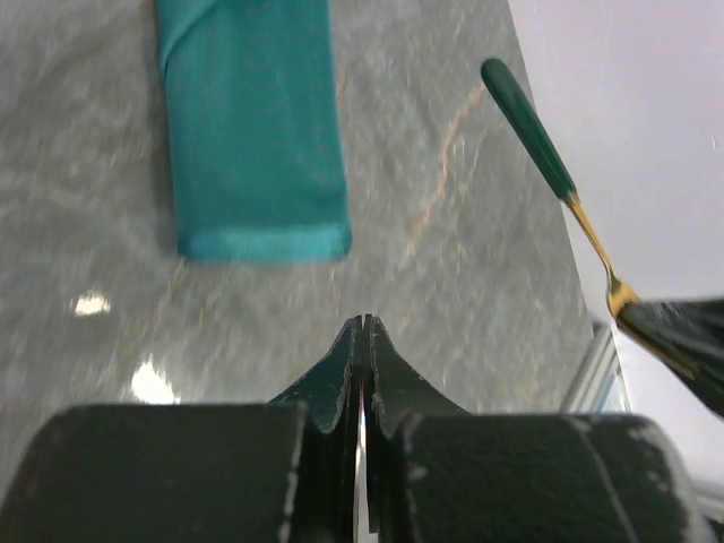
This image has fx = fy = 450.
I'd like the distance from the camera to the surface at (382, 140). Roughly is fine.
29 cm
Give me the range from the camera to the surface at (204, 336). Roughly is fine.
20 cm
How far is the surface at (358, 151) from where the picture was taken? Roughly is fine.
27 cm
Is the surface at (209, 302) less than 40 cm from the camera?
yes
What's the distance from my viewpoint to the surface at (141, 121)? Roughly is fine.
18 cm
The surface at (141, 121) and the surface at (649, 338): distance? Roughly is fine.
27 cm
